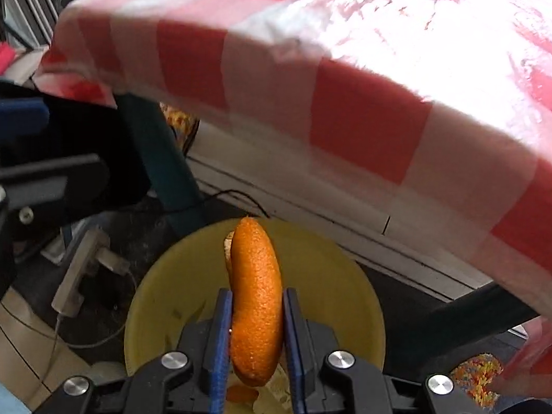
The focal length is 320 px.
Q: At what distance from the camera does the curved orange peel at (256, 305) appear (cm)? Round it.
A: 11 cm
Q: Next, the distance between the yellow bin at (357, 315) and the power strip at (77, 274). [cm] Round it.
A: 45 cm
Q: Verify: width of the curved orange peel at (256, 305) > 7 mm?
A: Yes
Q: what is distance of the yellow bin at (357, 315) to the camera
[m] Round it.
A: 0.26 m
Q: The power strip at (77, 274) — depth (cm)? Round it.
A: 48 cm
